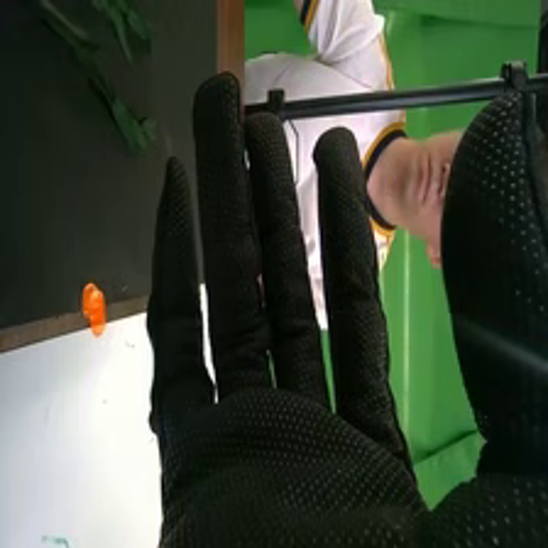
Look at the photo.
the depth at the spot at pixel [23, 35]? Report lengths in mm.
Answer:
I'd say 144 mm.
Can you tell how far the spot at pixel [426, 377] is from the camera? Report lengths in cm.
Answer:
Roughly 140.1 cm from the viewpoint.
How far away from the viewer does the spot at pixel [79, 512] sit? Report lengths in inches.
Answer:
Depth: 7.1 in.
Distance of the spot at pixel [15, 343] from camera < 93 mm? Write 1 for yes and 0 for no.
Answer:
0
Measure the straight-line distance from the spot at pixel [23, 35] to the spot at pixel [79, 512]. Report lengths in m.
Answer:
Just about 0.164 m.
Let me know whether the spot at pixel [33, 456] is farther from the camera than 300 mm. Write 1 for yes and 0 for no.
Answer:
0
